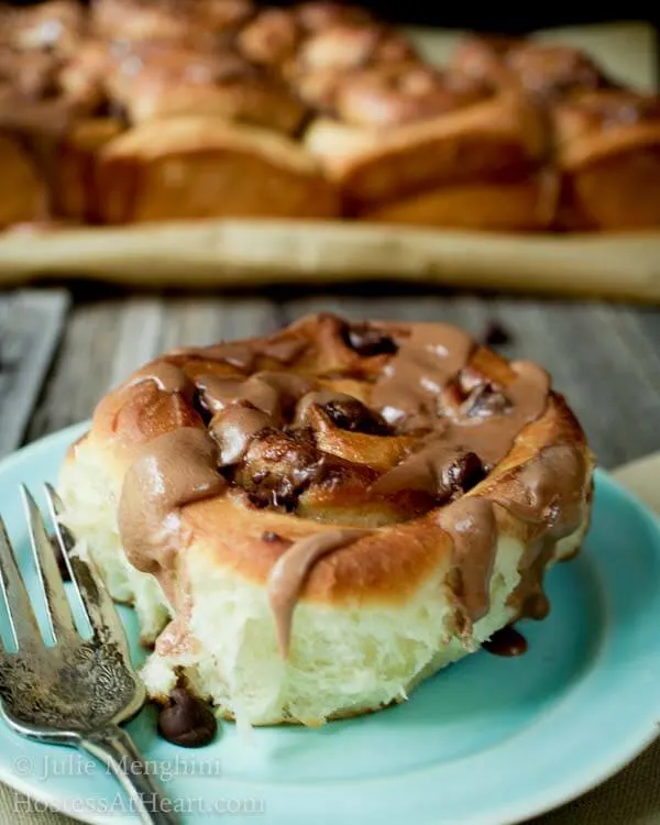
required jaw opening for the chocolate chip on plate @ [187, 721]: 1.0 cm
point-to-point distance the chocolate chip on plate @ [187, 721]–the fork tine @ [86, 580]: 3.9 cm
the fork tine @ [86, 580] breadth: 0.4 cm
